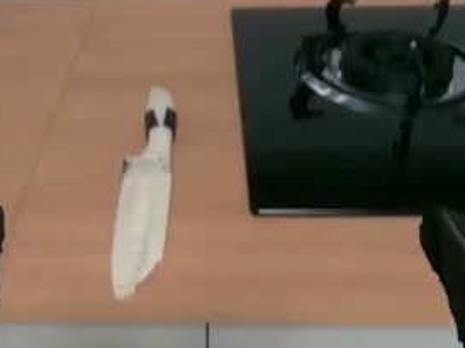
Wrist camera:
Question: The knife located at (146, 168): how wide?
Answer: 4.2 cm.

Question: What's the z-distance of the knife located at (146, 168) from the camera?
Answer: 49.8 cm.

